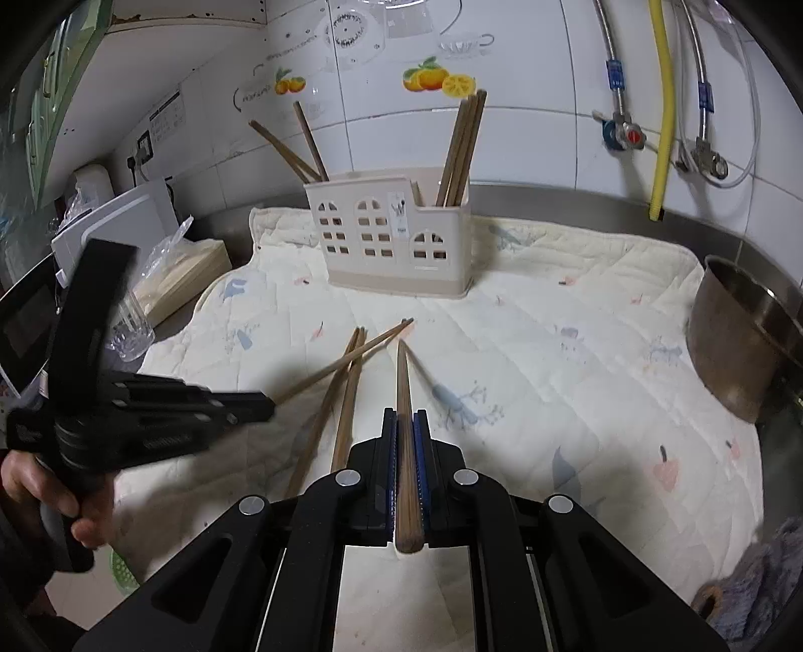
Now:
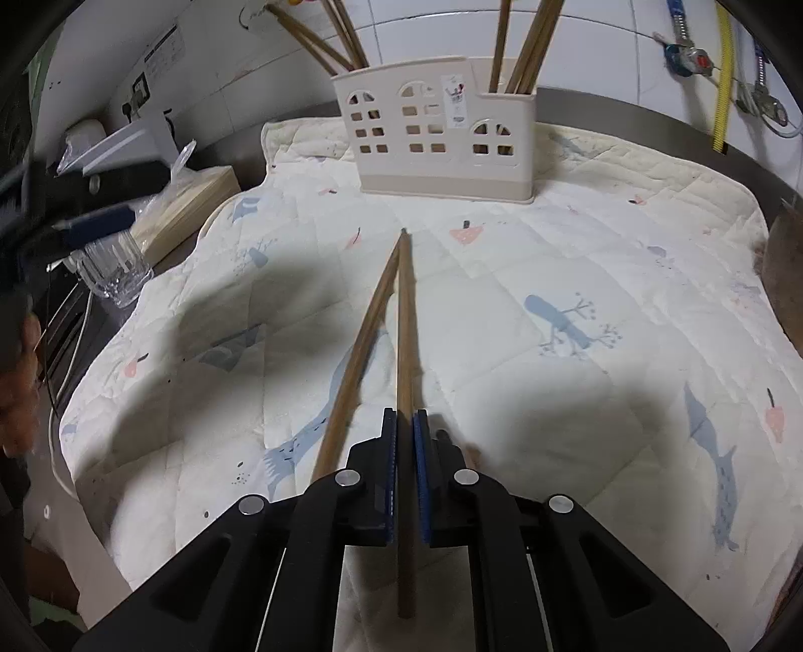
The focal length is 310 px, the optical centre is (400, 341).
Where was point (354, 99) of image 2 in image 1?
[322, 206]
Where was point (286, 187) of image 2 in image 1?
[268, 271]
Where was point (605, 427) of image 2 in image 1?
hidden
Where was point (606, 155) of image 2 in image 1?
[541, 241]
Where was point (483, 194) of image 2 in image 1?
[423, 291]
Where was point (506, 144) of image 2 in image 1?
[440, 249]
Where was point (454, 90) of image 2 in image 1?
[398, 205]
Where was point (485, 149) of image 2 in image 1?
[423, 254]
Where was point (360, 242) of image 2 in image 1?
[322, 335]
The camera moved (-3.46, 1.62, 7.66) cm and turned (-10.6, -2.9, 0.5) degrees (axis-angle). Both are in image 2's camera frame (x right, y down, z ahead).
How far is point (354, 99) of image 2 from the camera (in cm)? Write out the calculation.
In image 1: (322, 206)
Lens distortion: too large to triangulate
Depth ≈ 23.4 cm
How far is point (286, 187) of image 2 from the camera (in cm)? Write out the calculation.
In image 1: (268, 271)
Lens distortion: too large to triangulate
Depth ≈ 37.5 cm
